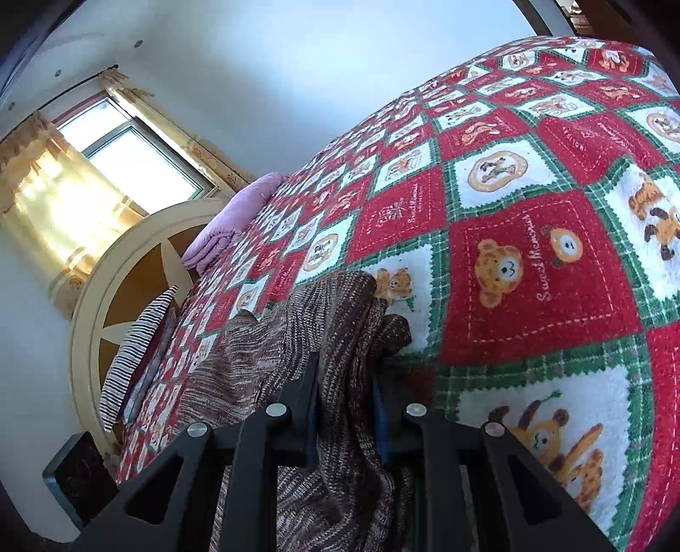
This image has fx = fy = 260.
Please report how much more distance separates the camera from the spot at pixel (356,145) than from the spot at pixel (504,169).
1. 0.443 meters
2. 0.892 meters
1. 0.443 meters
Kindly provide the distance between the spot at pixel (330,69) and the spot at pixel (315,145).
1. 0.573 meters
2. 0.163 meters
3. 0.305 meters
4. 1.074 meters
1. 0.573 meters
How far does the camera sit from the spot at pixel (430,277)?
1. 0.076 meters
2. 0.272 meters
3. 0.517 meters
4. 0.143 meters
4. 0.143 meters
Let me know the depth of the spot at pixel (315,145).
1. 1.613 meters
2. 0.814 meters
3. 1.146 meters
1. 1.613 meters
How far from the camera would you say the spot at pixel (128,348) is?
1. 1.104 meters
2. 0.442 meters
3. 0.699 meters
3. 0.699 meters
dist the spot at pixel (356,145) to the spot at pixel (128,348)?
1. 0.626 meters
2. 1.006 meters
2. 1.006 meters
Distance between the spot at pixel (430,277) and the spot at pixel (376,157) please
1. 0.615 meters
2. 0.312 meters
2. 0.312 meters
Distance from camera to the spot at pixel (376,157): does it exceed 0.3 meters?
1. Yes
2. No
1. Yes
